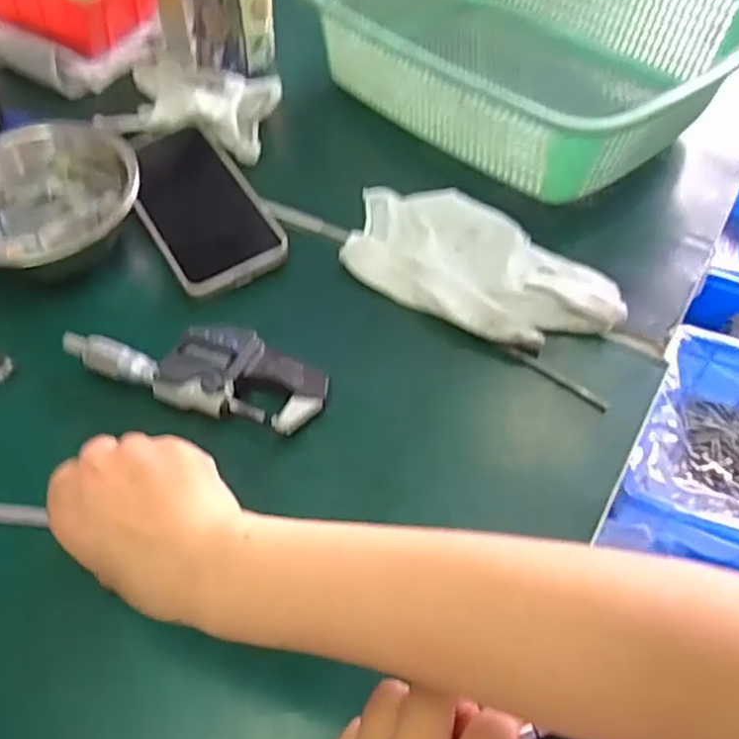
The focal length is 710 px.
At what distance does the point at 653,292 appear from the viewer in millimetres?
474

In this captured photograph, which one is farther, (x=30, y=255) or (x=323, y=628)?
(x=30, y=255)

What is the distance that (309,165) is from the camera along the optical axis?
66.4cm

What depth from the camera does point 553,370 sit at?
16.70 inches

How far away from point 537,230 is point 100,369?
317 mm

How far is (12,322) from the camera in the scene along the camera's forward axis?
17.36 inches

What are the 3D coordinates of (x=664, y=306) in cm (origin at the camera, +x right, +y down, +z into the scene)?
(17.7, -3.5, 46.2)

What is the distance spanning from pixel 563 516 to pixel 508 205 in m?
0.266

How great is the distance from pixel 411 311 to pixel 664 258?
6.88 inches

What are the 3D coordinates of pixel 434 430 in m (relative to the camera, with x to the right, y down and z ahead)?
(0.036, 0.036, 0.402)

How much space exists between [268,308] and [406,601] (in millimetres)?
267

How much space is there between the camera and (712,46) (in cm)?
55.1

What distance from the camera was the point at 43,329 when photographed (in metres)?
0.436

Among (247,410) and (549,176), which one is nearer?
(247,410)

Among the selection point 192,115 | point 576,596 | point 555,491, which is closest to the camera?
point 576,596

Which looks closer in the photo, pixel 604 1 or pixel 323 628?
pixel 323 628

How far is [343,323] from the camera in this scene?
0.450 metres

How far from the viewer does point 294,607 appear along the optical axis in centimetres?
25.1

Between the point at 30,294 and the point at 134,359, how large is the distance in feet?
0.341

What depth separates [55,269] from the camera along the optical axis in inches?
18.37

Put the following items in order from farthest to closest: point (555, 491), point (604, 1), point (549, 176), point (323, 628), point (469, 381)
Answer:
point (604, 1) > point (549, 176) > point (469, 381) > point (555, 491) > point (323, 628)

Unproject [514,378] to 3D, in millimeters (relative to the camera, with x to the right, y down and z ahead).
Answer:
(82, 8, 422)

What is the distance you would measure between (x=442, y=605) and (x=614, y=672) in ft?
0.178
